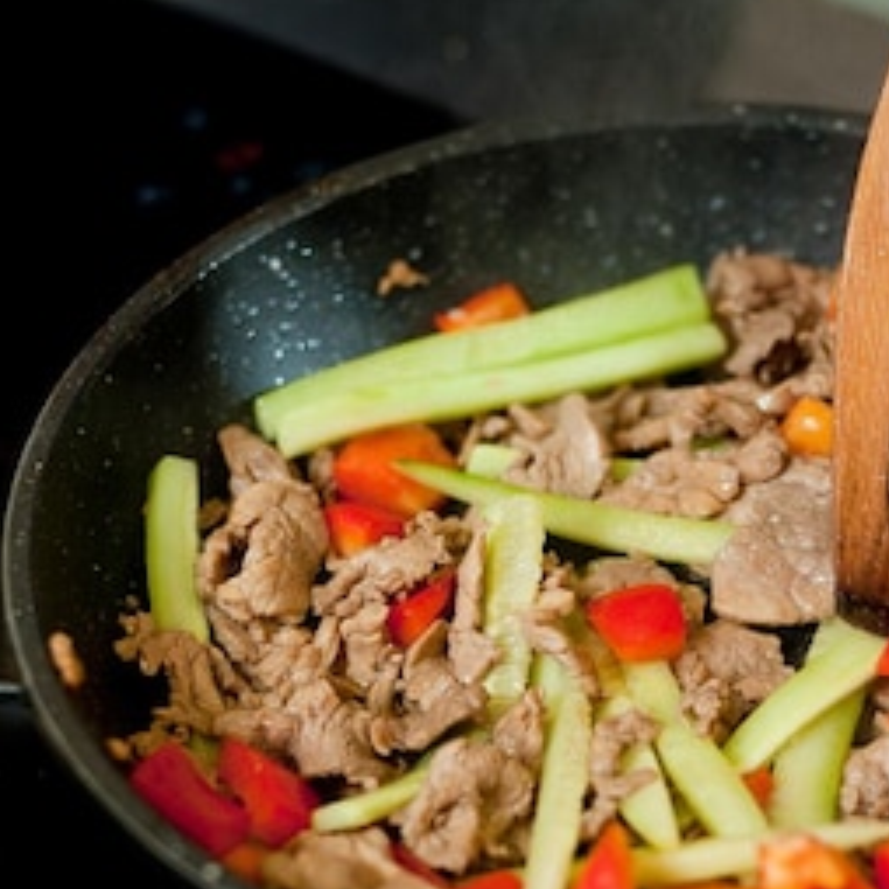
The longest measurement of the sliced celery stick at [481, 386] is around 10 centimeters.
